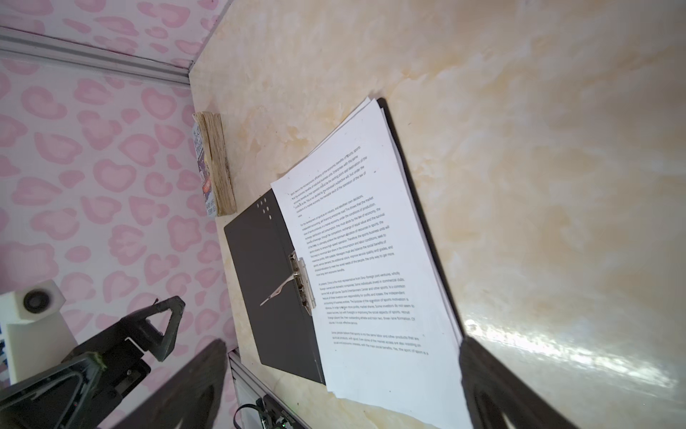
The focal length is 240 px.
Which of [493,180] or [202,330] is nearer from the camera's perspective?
[493,180]

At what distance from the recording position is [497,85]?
0.169 metres

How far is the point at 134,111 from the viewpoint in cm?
57.1

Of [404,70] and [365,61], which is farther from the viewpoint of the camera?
[365,61]

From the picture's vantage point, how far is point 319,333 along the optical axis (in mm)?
352

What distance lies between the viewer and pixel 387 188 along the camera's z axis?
0.780 feet

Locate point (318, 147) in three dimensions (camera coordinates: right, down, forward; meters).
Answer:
(-0.028, -0.079, 0.300)

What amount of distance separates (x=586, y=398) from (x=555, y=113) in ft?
0.588

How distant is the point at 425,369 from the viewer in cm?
24.1

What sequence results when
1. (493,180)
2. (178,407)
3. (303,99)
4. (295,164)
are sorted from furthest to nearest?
1. (295,164)
2. (303,99)
3. (493,180)
4. (178,407)

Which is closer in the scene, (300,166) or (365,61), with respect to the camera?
(365,61)

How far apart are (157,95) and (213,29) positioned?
0.258m

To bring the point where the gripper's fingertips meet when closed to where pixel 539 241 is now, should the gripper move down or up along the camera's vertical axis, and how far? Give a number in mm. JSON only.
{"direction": "up", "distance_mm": 34}

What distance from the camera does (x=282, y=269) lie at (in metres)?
0.411

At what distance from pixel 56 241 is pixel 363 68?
0.667 m

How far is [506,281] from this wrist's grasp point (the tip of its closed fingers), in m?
0.157

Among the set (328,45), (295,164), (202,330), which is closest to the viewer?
(328,45)

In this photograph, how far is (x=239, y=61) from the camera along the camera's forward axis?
0.406 metres

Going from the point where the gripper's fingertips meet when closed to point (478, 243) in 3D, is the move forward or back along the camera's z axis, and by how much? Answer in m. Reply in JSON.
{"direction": "forward", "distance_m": 0.100}

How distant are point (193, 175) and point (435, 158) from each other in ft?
2.178

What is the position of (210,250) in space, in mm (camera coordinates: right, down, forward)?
(-369, 93, 681)

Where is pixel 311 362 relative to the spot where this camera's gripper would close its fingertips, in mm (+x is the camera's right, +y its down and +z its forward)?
(-48, 177, 303)

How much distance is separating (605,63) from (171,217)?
765mm

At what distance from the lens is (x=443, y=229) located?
21.1 centimetres

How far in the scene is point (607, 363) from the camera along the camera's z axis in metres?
0.153

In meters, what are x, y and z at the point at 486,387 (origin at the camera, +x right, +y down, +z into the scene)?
(0.046, 0.051, 0.075)

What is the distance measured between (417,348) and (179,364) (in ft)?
2.190
